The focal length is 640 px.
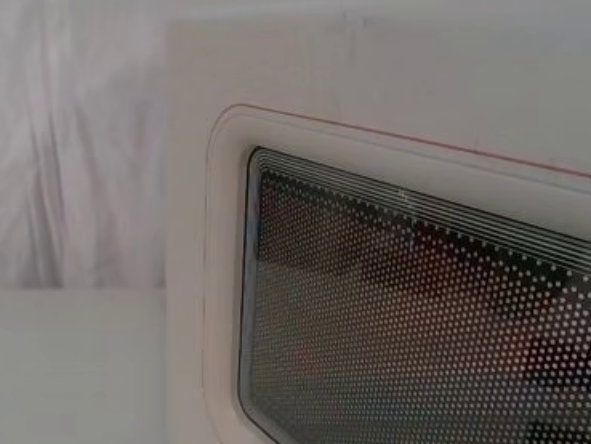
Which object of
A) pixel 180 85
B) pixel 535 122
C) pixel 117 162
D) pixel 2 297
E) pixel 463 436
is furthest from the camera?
pixel 117 162

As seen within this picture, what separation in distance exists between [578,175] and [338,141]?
3.20 inches

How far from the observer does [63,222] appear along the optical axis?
654mm

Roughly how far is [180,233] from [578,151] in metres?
0.20

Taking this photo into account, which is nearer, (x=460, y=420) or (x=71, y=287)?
(x=460, y=420)

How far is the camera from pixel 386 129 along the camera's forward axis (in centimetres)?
19.4

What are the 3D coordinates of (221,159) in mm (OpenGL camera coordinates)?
(-32, 26, -274)

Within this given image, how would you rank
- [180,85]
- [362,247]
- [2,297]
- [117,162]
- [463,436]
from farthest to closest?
[117,162], [2,297], [180,85], [362,247], [463,436]

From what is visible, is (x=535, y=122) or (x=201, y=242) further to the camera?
(x=201, y=242)

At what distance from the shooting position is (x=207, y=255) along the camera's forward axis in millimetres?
296

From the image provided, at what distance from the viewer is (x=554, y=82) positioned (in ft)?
0.50

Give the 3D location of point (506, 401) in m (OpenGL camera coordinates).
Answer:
(0.061, -0.052, -0.186)

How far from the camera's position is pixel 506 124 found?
0.534ft

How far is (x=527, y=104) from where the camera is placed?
157 millimetres

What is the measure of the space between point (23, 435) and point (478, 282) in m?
0.32

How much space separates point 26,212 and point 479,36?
580mm

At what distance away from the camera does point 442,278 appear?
19.8 cm

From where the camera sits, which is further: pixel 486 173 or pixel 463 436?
pixel 463 436

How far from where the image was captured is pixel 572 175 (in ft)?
0.50

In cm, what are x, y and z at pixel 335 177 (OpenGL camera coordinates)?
(1.3, 1.5, -22.6)

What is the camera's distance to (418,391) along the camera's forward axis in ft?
0.69
